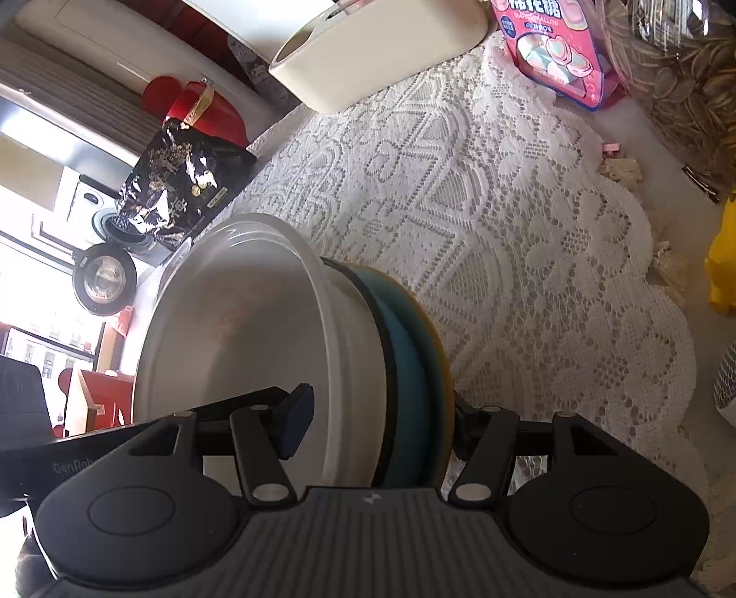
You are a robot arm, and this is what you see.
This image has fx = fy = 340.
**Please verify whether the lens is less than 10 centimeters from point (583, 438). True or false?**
True.

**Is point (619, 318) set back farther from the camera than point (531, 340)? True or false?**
False.

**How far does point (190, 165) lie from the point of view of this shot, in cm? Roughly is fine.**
Approx. 42 centimeters.

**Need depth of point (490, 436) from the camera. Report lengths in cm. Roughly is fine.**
Approx. 8 centimeters.

